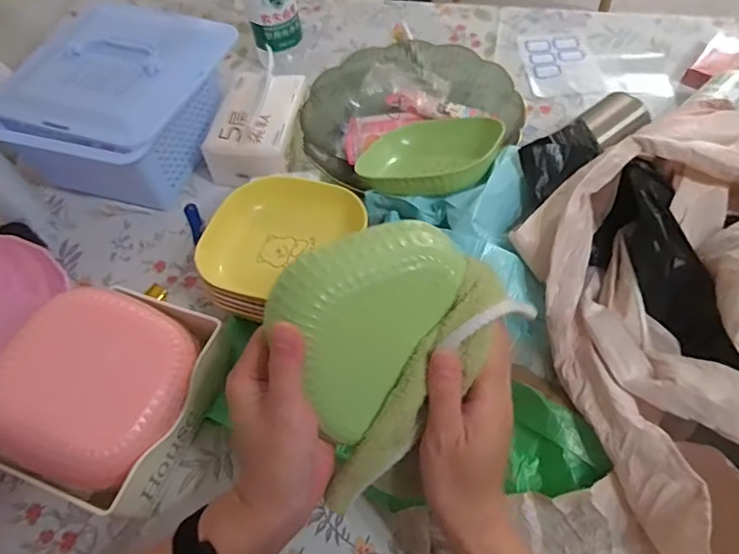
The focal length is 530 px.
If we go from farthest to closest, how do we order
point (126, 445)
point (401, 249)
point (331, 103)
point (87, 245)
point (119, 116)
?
point (331, 103)
point (87, 245)
point (119, 116)
point (126, 445)
point (401, 249)

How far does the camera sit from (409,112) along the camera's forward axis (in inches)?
24.52

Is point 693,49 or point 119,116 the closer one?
point 119,116

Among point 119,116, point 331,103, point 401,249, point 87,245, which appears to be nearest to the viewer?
point 401,249

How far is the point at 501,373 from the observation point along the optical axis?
336 millimetres

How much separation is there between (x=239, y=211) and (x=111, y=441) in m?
0.23

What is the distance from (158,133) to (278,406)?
1.149 ft

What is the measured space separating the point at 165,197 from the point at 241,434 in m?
0.36

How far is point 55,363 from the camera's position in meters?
0.39

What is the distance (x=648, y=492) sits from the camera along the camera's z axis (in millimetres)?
360

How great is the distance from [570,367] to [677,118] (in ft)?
0.90

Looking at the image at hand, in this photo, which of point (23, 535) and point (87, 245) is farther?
point (87, 245)

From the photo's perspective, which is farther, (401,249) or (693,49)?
(693,49)

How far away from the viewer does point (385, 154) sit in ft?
1.86

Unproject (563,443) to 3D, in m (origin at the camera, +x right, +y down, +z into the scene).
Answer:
(0.147, 0.126, 0.403)

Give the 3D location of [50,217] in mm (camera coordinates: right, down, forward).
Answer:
(-364, -68, 612)

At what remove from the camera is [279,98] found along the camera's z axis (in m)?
0.58

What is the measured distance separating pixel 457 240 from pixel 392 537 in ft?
0.81

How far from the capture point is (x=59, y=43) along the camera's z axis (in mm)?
591

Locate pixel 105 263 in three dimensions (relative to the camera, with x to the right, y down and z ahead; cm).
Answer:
(-28.4, -1.5, 57.6)

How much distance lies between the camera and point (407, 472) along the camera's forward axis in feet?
1.22

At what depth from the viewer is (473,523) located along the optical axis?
31.8 centimetres

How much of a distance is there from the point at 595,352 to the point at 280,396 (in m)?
0.25
